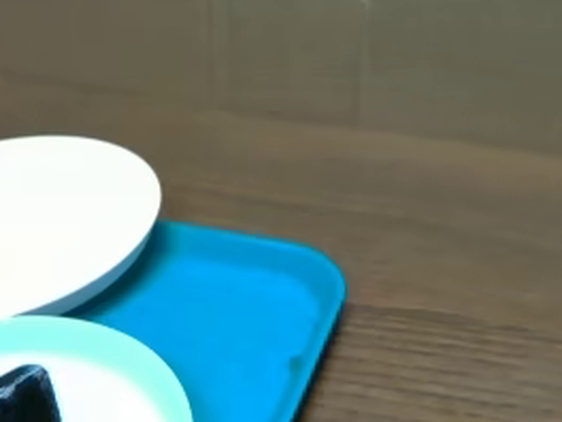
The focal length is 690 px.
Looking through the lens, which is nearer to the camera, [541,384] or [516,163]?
[541,384]

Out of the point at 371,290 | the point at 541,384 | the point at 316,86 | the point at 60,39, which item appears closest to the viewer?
the point at 541,384

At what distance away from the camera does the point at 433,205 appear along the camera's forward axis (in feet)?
1.669

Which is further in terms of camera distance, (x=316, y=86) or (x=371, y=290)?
(x=316, y=86)

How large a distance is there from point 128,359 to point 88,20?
1.474 feet

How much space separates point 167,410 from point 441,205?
26.6 cm

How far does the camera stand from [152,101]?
2.291ft

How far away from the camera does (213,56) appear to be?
663mm

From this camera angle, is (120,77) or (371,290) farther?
(120,77)

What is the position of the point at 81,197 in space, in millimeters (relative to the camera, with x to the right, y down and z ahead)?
(-131, -11, 489)

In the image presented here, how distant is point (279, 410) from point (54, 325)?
120 mm

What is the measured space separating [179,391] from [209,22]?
1.363 ft

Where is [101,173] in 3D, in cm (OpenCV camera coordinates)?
(-12.0, -2.7, 49.2)

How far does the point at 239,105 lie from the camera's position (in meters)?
0.676

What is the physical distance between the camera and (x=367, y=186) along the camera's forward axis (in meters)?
0.537

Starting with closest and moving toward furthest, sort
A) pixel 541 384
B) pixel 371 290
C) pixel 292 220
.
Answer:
pixel 541 384 < pixel 371 290 < pixel 292 220

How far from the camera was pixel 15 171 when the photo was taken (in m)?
0.506

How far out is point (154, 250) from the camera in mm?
461

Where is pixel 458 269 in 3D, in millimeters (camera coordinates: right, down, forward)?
(115, 38, 440)

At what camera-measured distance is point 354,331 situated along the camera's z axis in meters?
0.393

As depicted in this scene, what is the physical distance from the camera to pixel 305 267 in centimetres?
42.5

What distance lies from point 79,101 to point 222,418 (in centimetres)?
44.5

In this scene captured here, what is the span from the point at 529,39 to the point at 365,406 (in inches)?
13.94
